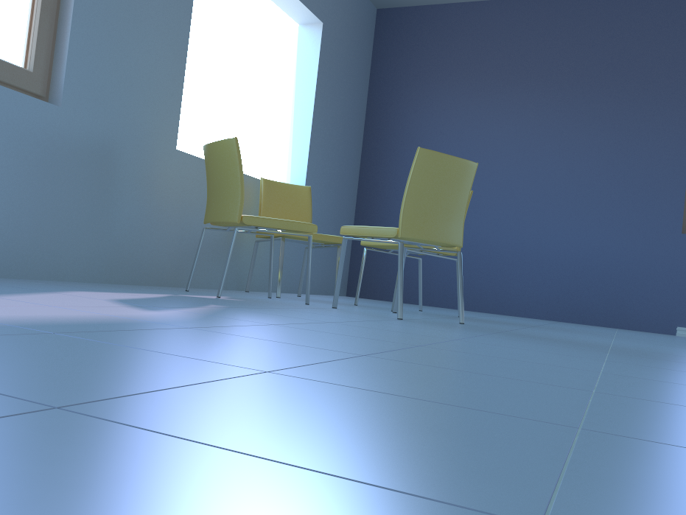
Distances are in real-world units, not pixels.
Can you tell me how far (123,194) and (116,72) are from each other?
0.55 meters

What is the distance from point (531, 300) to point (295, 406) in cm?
457

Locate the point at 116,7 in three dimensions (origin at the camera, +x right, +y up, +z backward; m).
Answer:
(-1.01, 1.11, -2.89)

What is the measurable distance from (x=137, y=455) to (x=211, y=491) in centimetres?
8

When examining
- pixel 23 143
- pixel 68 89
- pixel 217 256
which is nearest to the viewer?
pixel 23 143

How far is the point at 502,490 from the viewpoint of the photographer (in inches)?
17.7

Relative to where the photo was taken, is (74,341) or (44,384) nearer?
(44,384)

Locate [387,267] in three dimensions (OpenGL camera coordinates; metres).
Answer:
(0.37, -0.09, -5.45)

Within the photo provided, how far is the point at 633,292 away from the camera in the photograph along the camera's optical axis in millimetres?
4709

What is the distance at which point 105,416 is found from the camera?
528mm

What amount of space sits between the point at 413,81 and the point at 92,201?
3.36m

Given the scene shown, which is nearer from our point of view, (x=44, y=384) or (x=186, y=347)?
(x=44, y=384)

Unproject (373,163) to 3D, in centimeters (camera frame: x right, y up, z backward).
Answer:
(26, 80, -557)

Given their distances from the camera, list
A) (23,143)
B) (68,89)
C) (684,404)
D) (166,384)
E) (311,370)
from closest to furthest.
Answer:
(166,384) < (311,370) < (684,404) < (23,143) < (68,89)

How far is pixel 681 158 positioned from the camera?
4652mm

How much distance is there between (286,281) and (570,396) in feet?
12.1

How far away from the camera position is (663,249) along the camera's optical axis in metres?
4.66

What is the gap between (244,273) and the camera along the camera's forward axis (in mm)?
4054

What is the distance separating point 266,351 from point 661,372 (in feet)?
3.17

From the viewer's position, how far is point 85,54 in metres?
2.75

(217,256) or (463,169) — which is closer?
(463,169)

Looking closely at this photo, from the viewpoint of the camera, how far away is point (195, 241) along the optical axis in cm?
357

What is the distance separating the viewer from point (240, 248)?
3990 millimetres
